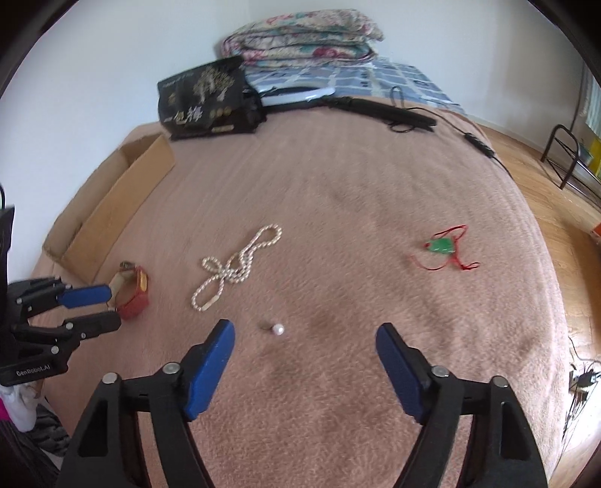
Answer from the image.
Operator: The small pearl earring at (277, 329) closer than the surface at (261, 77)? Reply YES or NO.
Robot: YES
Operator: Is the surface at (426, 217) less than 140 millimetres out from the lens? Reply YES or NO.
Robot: NO
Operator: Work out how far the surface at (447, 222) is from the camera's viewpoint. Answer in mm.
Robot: In camera coordinates, the surface at (447, 222) has a depth of 204 millimetres.
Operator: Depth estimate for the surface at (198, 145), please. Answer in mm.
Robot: Measured from the camera, the surface at (198, 145) is 366 millimetres away.
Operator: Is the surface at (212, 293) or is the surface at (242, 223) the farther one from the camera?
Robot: For the surface at (212, 293) versus the surface at (242, 223), the deeper object is the surface at (242, 223).
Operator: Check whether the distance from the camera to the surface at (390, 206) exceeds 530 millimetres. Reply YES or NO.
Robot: NO
